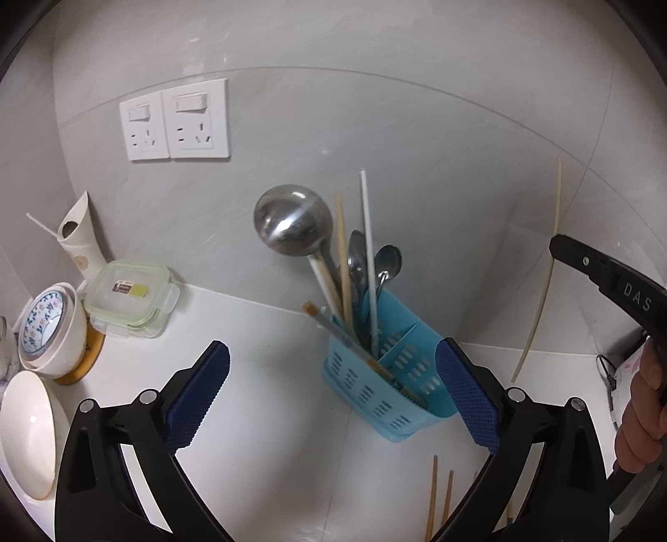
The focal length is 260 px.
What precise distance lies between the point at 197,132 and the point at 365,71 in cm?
17.6

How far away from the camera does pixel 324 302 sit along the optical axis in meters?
0.373

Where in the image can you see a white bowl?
[25, 429]

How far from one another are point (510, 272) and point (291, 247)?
10.70 inches

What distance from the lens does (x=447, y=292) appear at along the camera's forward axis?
0.315 m

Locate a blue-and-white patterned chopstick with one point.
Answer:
[334,329]

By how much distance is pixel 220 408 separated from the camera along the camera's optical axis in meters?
0.280

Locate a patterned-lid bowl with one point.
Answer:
(46,325)

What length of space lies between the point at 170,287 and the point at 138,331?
0.087m

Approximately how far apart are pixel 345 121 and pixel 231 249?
0.224m

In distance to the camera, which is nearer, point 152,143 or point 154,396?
point 154,396

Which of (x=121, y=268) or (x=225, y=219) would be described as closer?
(x=225, y=219)

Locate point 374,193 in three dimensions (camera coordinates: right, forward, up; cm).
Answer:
(4.4, 24.3, 7.9)

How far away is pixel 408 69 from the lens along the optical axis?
0.154m

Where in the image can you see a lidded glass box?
(129,299)

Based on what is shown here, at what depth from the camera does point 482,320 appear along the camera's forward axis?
0.340 meters

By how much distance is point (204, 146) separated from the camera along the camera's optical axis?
0.742ft

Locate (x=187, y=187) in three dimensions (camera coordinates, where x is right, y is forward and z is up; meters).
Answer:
(-0.176, 0.271, 0.106)

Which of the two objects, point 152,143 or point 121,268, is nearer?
point 152,143

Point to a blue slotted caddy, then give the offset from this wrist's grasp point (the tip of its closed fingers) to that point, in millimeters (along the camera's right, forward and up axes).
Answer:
(387, 400), offset (55, 92, -87)

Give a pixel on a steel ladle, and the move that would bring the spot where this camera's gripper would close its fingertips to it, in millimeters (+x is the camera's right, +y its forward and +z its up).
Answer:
(292, 221), offset (-28, 57, 74)

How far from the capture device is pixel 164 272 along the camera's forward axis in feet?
1.167

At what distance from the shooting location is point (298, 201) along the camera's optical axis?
19.3cm
